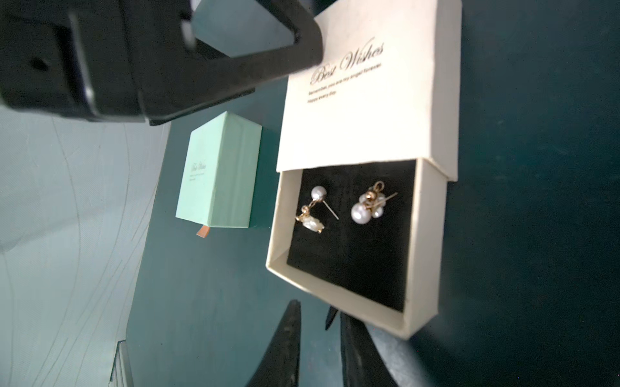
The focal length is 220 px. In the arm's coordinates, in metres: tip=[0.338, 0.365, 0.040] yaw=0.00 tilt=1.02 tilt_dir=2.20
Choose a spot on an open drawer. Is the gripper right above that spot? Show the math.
Open drawer: at (424, 251)
Going straight down, the gripper lands at: (359, 307)
Gap right in the image ≈ 0.044 m
Gap up in the image ≈ 0.024 m
Image right, in the arm's axes = (cos(yaw), sin(yaw)) = (cos(0.00), sin(0.00)) = (1.000, 0.000)
Image up, in the arm's axes = (-sin(yaw), cos(yaw)) = (0.000, 1.000)
Move = gap right · image right + gap up · image up = 0.044 · (1.000, 0.000) + 0.024 · (0.000, 1.000) = (0.044, 0.024) m
New position = tip + move = (0.338, 0.365) + (0.044, 0.024) = (0.382, 0.389) m
Length of the move = √(0.044² + 0.024²) = 0.050 m
Lined up (within 0.02 m)? 0.050 ≥ 0.02, so no
